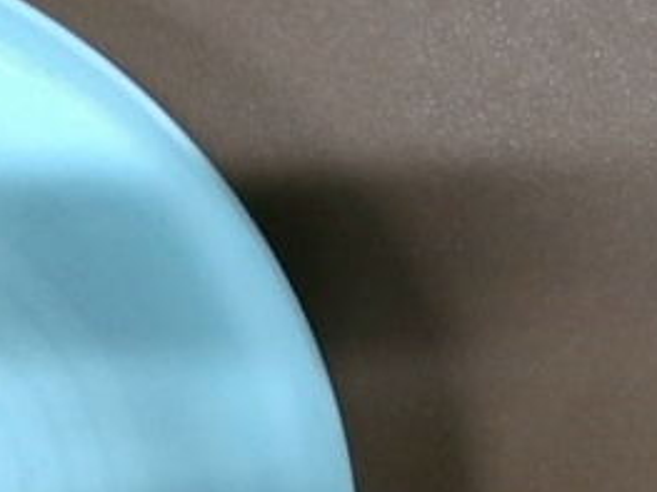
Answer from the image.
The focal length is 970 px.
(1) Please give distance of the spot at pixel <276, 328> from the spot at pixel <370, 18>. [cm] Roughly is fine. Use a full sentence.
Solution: The spot at pixel <370, 18> lies at a distance from the spot at pixel <276, 328> of about 5 centimeters.
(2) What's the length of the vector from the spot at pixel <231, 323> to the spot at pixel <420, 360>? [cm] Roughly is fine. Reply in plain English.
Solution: Straight-line distance, the spot at pixel <231, 323> to the spot at pixel <420, 360>: 3 centimeters.
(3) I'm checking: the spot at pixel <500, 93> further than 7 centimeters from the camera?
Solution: yes
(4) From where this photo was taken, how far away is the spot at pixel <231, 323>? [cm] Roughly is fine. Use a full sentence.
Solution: The spot at pixel <231, 323> is at a depth of 15 centimeters.
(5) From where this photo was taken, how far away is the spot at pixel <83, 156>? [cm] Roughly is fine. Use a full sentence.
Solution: Along the camera's viewing axis, the spot at pixel <83, 156> is 15 centimeters out.
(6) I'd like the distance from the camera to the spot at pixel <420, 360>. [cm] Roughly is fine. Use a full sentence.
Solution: The distance between the camera and the spot at pixel <420, 360> comes out to 16 centimeters.
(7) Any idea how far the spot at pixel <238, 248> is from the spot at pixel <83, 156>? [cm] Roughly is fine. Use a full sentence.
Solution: The spot at pixel <238, 248> and the spot at pixel <83, 156> are 3 centimeters apart.
